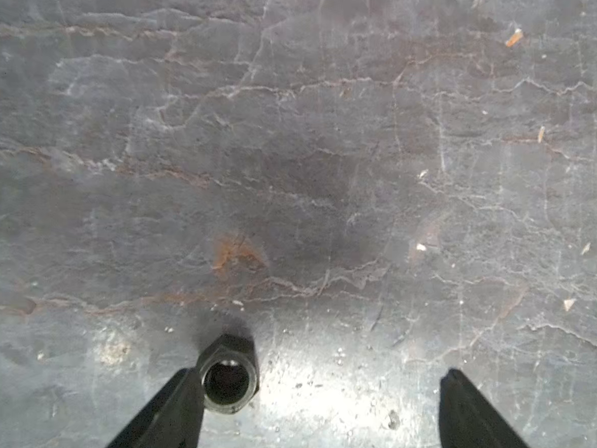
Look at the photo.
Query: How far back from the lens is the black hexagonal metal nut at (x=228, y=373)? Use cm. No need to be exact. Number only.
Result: 13
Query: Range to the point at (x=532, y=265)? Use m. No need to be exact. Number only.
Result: 0.15
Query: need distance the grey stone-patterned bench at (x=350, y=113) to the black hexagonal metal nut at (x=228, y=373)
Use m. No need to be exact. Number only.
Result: 0.10
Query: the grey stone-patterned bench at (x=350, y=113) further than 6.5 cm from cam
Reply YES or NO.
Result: YES.
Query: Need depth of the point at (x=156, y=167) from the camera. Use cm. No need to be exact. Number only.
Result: 12
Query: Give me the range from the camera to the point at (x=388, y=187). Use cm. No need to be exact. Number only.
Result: 13
